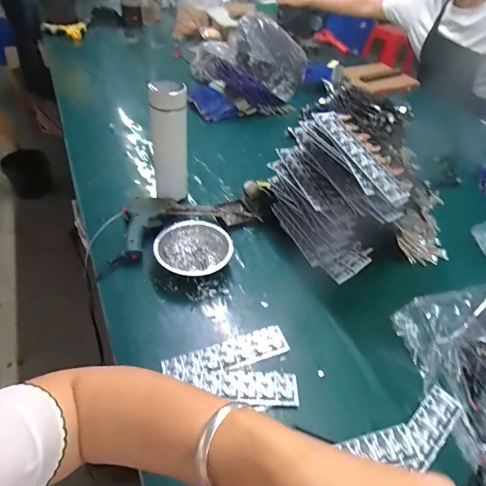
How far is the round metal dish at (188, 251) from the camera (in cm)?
63.9
